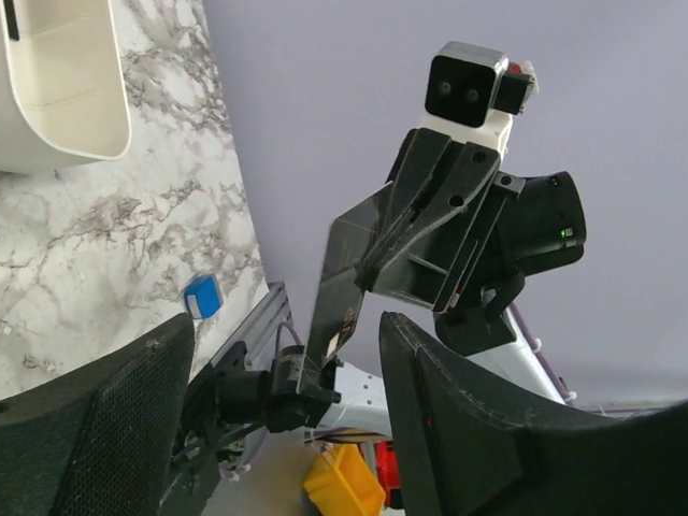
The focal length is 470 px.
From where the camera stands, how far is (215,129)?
667mm

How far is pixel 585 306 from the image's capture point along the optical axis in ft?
2.462

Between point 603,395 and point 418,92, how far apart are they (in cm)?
56.9

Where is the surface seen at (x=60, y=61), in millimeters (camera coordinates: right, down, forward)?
(-214, -148, 334)

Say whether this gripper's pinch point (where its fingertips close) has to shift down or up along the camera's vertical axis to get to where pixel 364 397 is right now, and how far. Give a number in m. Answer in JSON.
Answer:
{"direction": "down", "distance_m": 0.136}

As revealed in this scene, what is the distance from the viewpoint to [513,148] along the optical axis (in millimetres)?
700

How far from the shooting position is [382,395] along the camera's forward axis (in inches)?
21.26

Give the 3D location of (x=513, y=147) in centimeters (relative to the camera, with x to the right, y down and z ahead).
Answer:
(24.5, -16.0, 70.0)

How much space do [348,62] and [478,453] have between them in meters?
0.718

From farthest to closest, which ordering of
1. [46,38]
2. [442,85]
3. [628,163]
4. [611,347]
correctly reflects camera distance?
[611,347] > [628,163] > [46,38] > [442,85]

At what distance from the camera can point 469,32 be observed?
2.204 feet

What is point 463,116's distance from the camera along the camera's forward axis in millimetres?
302

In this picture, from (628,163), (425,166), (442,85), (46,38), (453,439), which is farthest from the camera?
(628,163)

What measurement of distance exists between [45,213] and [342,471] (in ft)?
2.321

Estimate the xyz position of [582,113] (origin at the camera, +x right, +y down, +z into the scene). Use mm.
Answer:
(329, -201, 673)

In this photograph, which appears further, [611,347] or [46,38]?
[611,347]

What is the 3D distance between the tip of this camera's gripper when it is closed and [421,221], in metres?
0.125

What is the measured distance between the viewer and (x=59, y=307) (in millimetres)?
342

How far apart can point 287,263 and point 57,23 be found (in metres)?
0.542

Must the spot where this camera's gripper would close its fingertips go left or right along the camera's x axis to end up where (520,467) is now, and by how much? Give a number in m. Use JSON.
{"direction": "right", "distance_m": 0.039}

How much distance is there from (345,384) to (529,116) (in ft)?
1.510

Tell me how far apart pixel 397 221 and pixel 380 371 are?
2.150ft

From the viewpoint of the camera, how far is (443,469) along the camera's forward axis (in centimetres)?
8.3

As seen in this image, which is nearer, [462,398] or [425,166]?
[462,398]

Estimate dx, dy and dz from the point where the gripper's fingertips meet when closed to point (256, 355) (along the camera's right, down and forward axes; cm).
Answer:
(-11.5, 12.7, 54.9)

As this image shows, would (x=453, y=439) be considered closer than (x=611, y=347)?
Yes

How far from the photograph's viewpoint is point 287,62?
72.0 centimetres
